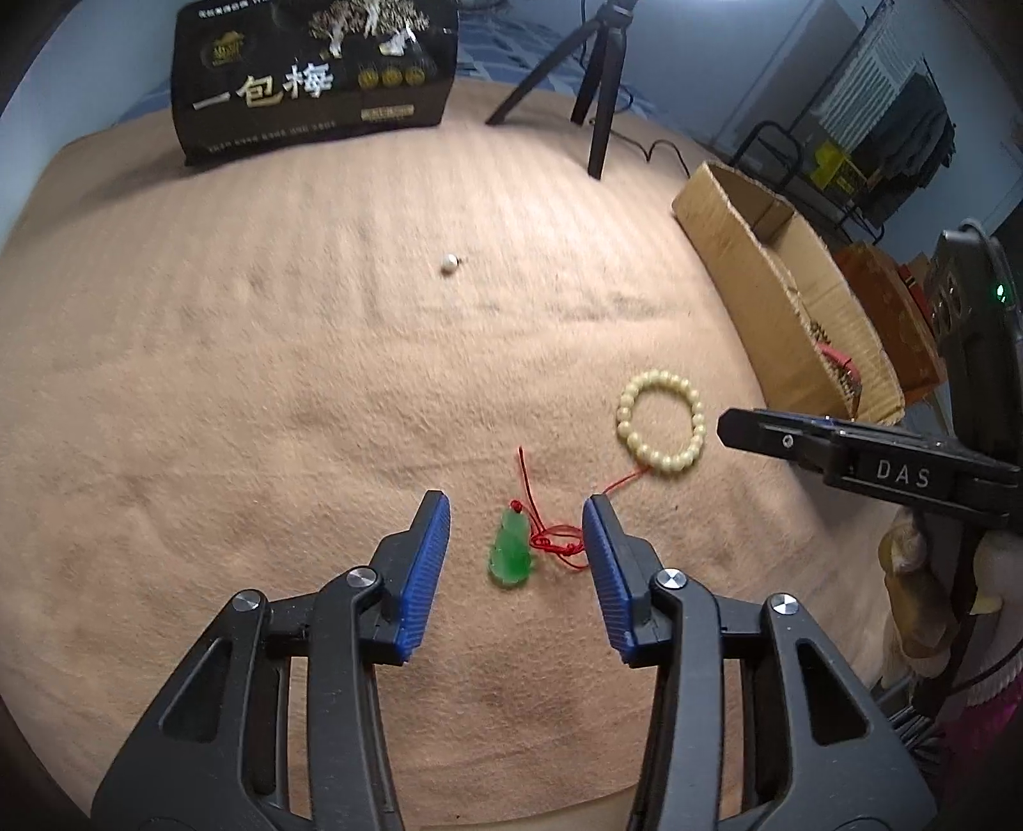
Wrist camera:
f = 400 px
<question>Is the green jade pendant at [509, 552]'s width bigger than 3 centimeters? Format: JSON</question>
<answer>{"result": false}</answer>
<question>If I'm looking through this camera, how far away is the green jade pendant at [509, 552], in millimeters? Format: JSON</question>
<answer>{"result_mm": 151}</answer>
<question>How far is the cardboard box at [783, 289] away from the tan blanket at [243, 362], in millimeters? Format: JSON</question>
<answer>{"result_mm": 316}</answer>
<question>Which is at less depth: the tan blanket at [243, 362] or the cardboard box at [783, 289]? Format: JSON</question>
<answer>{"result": "tan blanket"}</answer>
